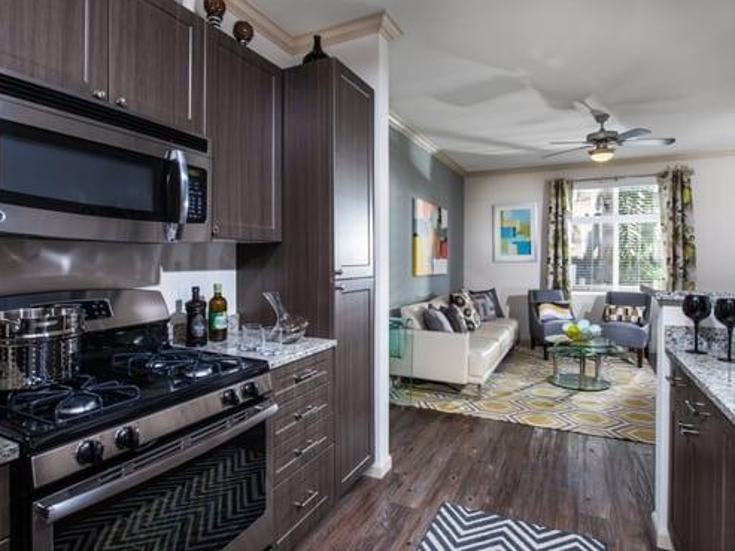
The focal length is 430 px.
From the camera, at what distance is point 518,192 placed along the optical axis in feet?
21.9

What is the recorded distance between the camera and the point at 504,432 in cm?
326

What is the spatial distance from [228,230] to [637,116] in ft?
14.2

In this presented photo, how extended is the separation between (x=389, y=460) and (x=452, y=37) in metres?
2.77

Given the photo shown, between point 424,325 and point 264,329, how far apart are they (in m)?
2.40

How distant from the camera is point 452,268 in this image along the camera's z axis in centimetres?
650

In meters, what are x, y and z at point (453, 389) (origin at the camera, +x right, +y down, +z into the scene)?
(0.87, 1.13, 4.30)

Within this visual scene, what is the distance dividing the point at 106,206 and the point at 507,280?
614 centimetres

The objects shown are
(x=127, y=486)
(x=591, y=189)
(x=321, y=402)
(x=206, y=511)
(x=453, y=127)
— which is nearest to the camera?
(x=127, y=486)

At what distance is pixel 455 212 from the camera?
663 cm

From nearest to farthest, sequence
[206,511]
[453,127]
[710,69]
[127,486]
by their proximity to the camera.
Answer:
[127,486] < [206,511] < [710,69] < [453,127]

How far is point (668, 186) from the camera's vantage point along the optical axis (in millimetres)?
5723

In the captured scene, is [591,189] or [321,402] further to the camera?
[591,189]

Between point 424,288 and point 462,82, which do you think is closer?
point 462,82

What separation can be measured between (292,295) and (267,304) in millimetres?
168

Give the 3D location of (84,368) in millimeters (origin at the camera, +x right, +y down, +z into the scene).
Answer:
(-1029, 338, 1624)

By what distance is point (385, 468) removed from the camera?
8.80ft

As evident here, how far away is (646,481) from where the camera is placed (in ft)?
8.19

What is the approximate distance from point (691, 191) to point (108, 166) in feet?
22.2

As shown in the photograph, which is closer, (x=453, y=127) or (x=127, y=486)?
(x=127, y=486)

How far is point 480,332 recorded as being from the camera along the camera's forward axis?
16.1 feet

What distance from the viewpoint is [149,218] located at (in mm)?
1608

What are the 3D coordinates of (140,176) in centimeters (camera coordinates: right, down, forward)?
(-81, -36, 158)
